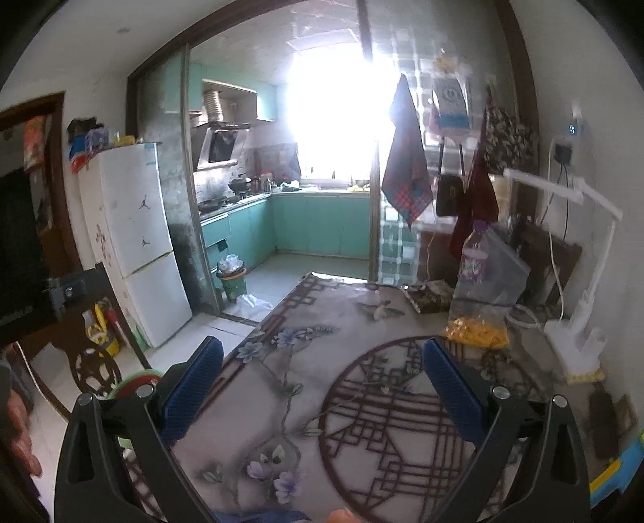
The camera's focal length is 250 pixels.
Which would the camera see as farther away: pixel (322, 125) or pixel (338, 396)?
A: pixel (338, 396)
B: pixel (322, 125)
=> B
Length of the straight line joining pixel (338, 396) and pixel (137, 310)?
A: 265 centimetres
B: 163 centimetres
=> B
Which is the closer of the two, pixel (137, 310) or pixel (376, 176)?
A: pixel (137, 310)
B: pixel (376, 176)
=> B
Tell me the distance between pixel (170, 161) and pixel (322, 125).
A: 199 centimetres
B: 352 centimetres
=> A
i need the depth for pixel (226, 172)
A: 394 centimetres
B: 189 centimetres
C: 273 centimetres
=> C
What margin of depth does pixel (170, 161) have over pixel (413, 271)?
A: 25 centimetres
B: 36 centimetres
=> A
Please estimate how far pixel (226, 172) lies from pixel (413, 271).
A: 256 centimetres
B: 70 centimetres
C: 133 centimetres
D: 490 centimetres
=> A
